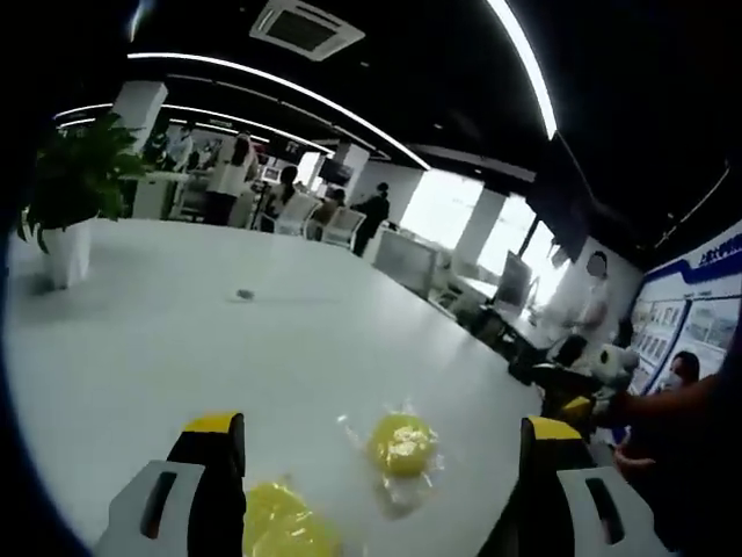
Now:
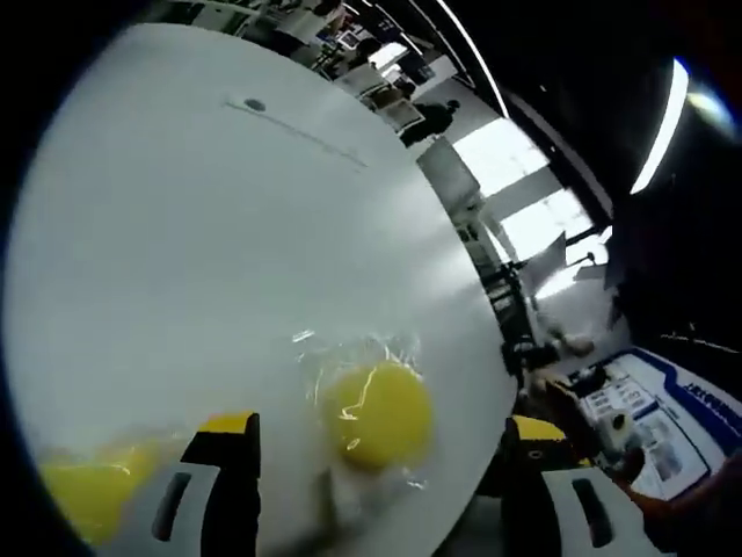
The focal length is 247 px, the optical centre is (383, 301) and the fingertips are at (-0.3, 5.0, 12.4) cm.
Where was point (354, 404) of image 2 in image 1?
[388, 440]
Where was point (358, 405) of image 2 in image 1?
[391, 439]
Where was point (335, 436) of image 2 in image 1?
[381, 464]
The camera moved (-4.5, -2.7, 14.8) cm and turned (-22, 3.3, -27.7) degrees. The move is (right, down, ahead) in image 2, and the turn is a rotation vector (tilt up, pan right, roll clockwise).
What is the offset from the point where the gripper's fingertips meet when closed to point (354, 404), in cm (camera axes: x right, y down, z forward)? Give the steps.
Same point in image 1: (388, 440)
Lens distortion: too large to triangulate
Depth by eye: about 14.9 cm
Right of the camera: about -1.9 cm
Down from the camera: about 6.7 cm
From the fingertips = (right, down, depth) - fingertips = (-1.9, 6.7, 14.9) - (-0.3, 5.0, 12.4) = (-1.6, 1.7, 2.5) cm
Between the fingers? no
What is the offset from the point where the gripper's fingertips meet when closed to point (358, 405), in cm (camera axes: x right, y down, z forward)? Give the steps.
Same point in image 1: (391, 439)
Lens distortion: too large to triangulate
Depth by eye: about 15.0 cm
Right of the camera: about -1.6 cm
Down from the camera: about 6.7 cm
From the fingertips = (right, down, depth) - fingertips = (-1.6, 6.7, 15.0) - (-0.3, 5.0, 12.4) = (-1.3, 1.7, 2.6) cm
Between the fingers? no
